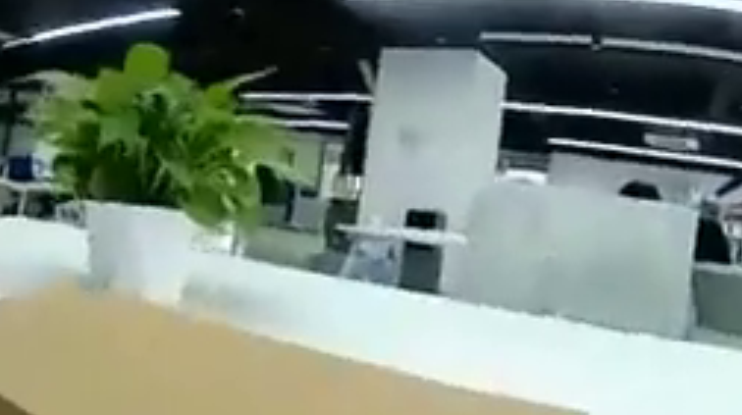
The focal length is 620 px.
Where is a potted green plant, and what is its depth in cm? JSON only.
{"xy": [163, 157], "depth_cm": 72.3}
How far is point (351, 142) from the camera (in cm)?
587.9
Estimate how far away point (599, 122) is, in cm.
526.0
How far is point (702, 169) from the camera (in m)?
4.89
